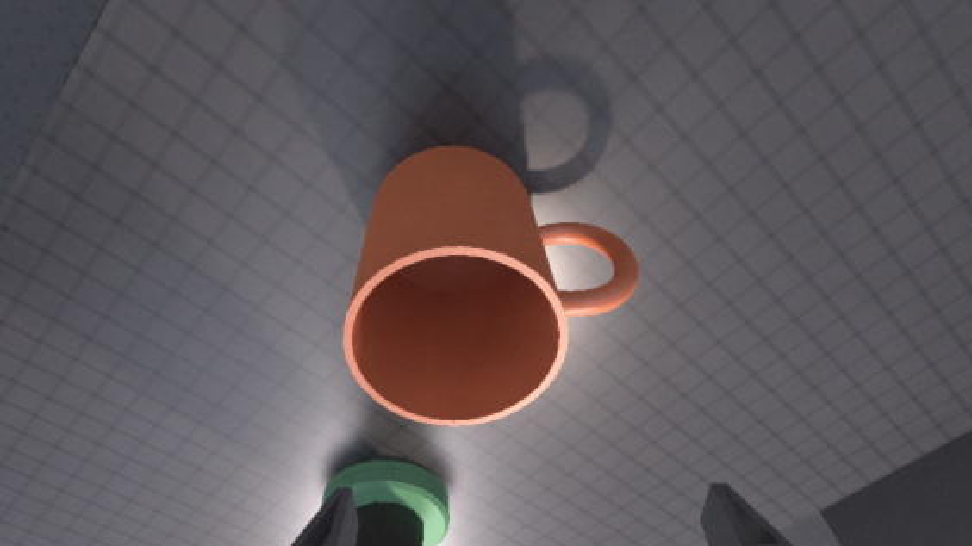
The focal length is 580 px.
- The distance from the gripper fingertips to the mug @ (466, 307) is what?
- 18.3cm
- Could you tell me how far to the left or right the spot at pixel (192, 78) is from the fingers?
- 13.4cm to the left
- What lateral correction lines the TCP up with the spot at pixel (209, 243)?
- 14.6cm to the left
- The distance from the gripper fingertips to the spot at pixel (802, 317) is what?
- 28.3cm
